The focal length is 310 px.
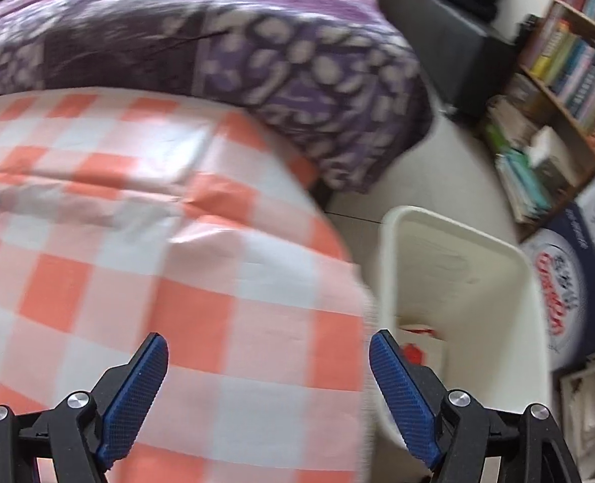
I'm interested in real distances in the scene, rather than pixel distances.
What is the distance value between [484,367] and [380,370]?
33.6cm

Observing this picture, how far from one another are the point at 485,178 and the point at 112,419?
3.509 ft

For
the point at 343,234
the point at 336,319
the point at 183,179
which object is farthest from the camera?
the point at 343,234

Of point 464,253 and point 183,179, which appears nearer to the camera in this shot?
point 183,179

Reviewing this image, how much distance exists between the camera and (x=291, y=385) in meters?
0.18

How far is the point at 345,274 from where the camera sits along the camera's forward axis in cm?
25.1

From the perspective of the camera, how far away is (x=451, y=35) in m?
0.87

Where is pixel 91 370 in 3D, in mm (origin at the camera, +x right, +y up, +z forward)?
(-133, -83, 156)

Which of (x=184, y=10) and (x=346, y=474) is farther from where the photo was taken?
(x=184, y=10)

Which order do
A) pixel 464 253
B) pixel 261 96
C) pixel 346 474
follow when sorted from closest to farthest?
pixel 346 474, pixel 464 253, pixel 261 96

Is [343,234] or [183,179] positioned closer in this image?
[183,179]

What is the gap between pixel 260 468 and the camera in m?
0.15

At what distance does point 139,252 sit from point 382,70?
0.34 metres

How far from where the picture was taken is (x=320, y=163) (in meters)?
0.41

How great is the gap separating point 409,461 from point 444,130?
3.228 ft

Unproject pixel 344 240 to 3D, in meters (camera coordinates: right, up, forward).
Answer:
(0.091, 0.002, 0.590)

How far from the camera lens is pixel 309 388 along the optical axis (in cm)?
18.6

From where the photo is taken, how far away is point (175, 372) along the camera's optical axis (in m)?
0.17

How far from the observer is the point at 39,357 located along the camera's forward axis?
148mm

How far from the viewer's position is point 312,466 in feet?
0.52

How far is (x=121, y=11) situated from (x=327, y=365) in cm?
48.2

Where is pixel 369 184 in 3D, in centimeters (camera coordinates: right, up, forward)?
(11.6, 9.1, 48.3)

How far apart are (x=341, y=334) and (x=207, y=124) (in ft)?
0.81
